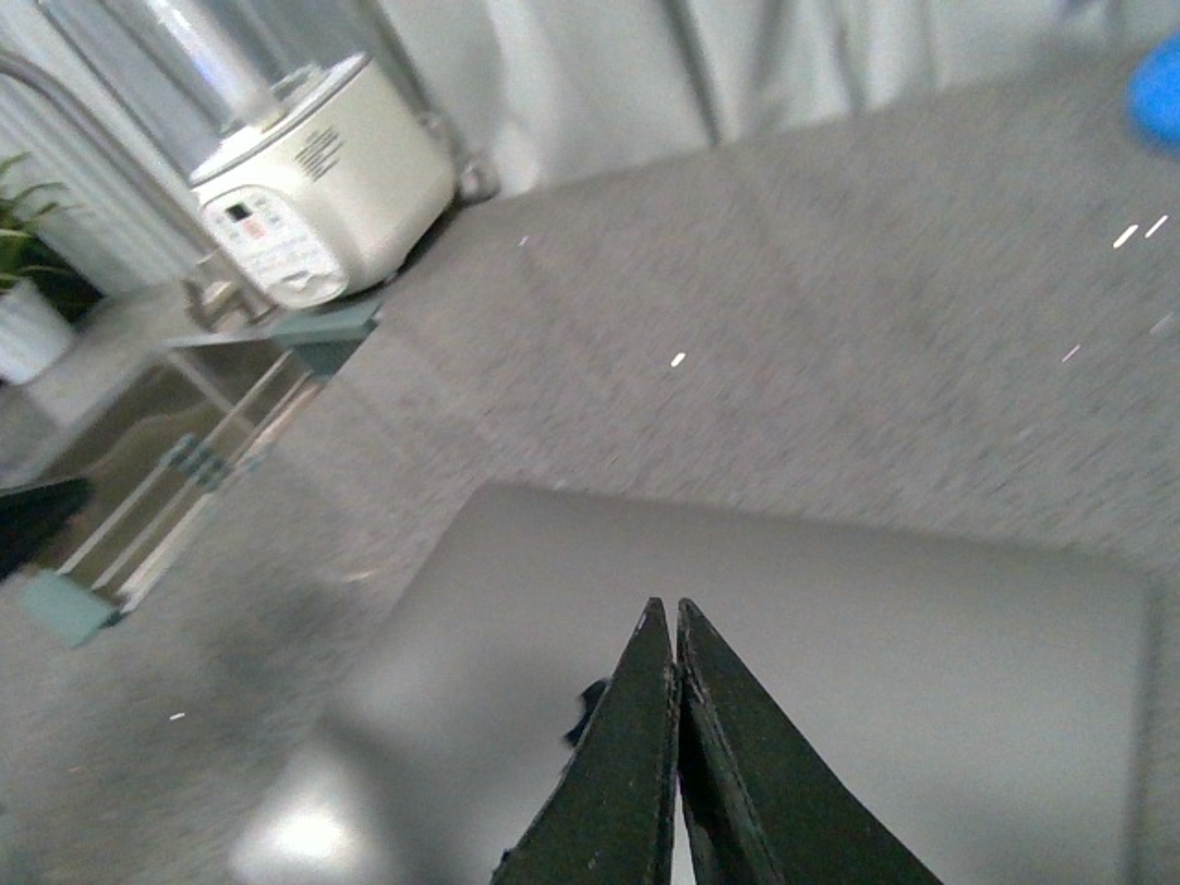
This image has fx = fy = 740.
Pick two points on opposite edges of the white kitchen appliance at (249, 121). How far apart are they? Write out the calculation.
Actual size ≈ 23.1 cm
Edge pixels: (181, 170), (364, 39)
Size in pixels = √((364 - 181)² + (170 - 39)²) = 225 px
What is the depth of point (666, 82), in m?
0.592
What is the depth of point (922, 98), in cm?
49.8
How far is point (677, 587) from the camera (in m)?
0.310
